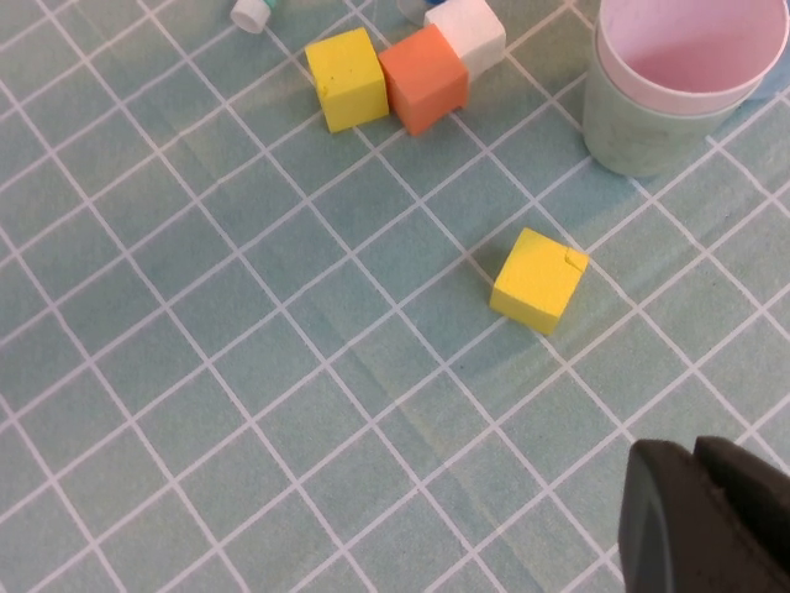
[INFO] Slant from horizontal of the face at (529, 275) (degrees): 5
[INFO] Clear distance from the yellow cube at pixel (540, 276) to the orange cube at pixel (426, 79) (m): 0.09
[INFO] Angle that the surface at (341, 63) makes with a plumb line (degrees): 90
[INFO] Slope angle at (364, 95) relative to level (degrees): 89
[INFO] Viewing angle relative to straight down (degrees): 18
